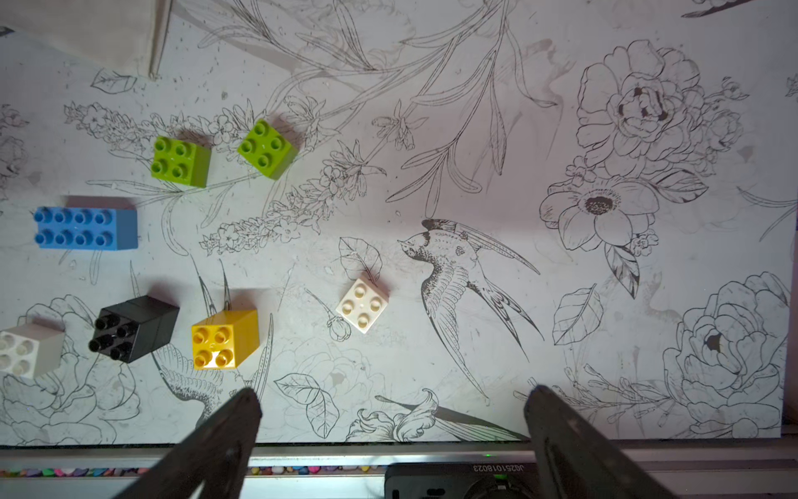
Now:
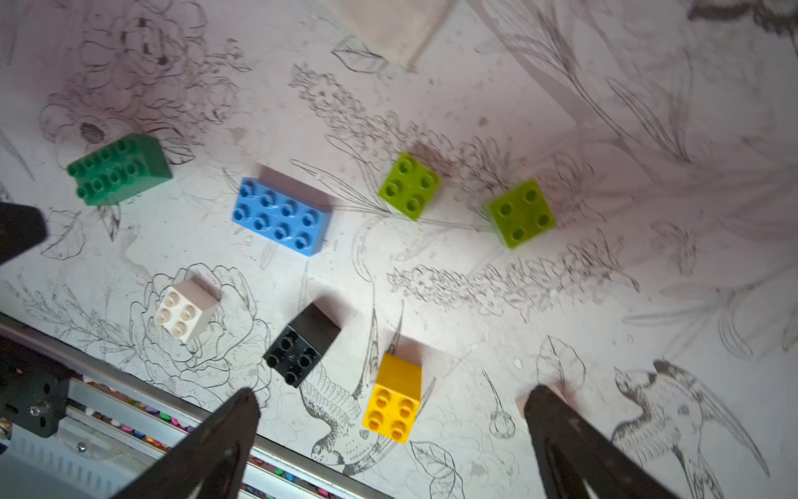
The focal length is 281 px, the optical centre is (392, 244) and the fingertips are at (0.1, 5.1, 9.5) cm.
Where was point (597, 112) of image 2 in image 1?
[300, 59]
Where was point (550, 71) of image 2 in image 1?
[256, 43]
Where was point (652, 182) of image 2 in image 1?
[358, 93]
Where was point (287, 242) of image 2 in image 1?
[90, 244]
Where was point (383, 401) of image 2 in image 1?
[200, 337]
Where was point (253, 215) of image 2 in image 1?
[56, 234]
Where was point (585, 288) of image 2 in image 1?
[349, 188]
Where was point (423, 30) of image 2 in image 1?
[148, 45]
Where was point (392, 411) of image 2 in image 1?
[211, 343]
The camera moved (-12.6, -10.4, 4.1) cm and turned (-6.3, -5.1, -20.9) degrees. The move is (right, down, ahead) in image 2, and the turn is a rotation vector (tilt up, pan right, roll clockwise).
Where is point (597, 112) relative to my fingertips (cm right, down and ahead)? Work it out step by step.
Same point in image 1: (300, 59)
Lens distortion: small
Corrected for the turn = (300, 59) rotated by (6.3, 5.1, 20.9) degrees = (402, -4)
Parallax in x = 402 - 597 = -195 px
Pixels from centre = 402 - 392 = 10 px
Depth = (focal length · move right - pixels from centre · move ahead) / parallax = (281 · (-12.6) - 10 · 4.1) / (-195) = (-3540.6 - 41) / (-195) = -3581.6 / (-195) = 18.4 cm
Right of the camera ≈ 13.5 cm
Down from the camera ≈ -8.0 cm
From the fingertips = (right, down, depth) - fingertips = (13.5, -8.0, 18.4) - (0.1, 5.1, 9.5) = (13.4, -13.1, 8.9) cm
Would the fingertips close on that exact spot? no
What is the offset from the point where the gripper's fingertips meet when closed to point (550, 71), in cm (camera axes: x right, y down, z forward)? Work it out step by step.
Same point in image 1: (256, 43)
Lens distortion: small
Corrected for the turn = (256, 43) rotated by (6.3, 5.1, 20.9) degrees = (364, -36)
Parallax in x = 364 - 550 = -186 px
Pixels from centre = 364 - 392 = -28 px
Depth = (focal length · move right - pixels from centre · move ahead) / parallax = (281 · (-12.6) - (-28) · 4.1) / (-186) = (-3540.6 - (-114.8)) / (-186) = -3425.8 / (-186) = 18.4 cm
Right of the camera ≈ 10.4 cm
Down from the camera ≈ -10.5 cm
From the fingertips = (right, down, depth) - fingertips = (10.4, -10.5, 18.4) - (0.1, 5.1, 9.5) = (10.3, -15.6, 8.9) cm
Would the fingertips close on that exact spot? no
